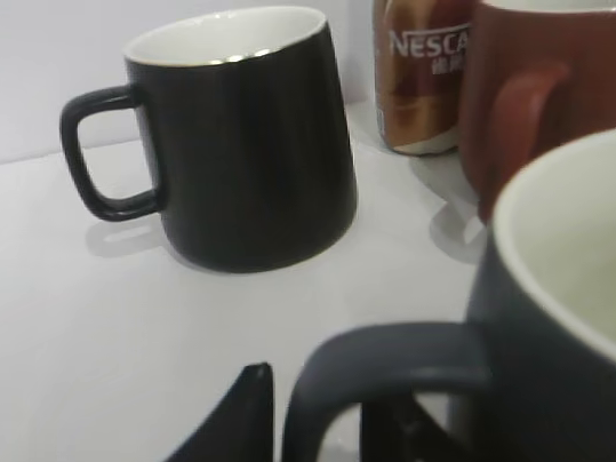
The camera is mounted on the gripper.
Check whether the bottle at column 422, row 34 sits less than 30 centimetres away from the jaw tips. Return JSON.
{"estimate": true}

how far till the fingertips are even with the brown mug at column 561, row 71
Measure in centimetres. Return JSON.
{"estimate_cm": 10.1}

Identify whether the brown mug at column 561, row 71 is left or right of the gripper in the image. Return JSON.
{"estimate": "right"}

